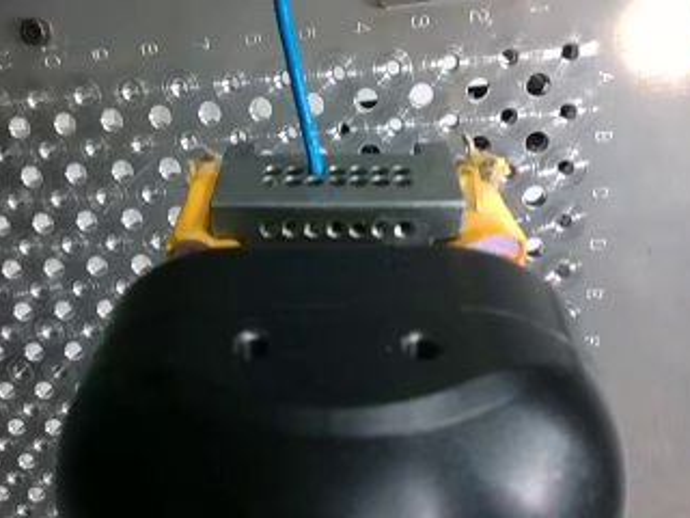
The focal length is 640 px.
Prompt: What's the depth of the rigid connector at (333, 193) in this frame (millimetres)?
Response: 124 mm

Prompt: What's the range from the camera to point (606, 335) (millimetres)?
Response: 264 mm

Prompt: between point (600, 426) and point (652, 31) which is further from camera
Response: Point (652, 31)

Prompt: Compute the depth of point (154, 191) in camera coordinates. Use millimetres.
Response: 262 mm

Prompt: Which is farther away in this picture, point (57, 428) or point (167, 78)?
Response: Point (57, 428)

Prompt: Does point (177, 178) sit beyond the 110 mm mark from the camera?
Response: Yep

Prompt: Can you estimate how far point (652, 31) is from the rigid connector at (333, 193) (millimetres)?
Response: 161 mm

